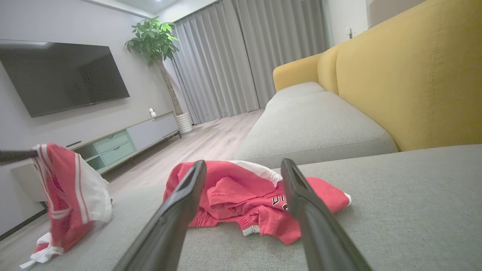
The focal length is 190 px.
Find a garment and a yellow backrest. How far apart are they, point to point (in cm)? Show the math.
Garment: at (63, 195), depth ≈ 37.8 cm
Yellow backrest: at (414, 75), depth ≈ 45.6 cm
Offset across the image ≈ 87.0 cm
Depth offset = 45.6 - 37.8 = 7.8 cm
Distance = √(offset across the image² + depth offset²) = √(87.0² + 7.8²) = 87.3 cm
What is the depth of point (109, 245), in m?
0.354
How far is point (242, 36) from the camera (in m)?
3.494
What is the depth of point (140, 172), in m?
2.067
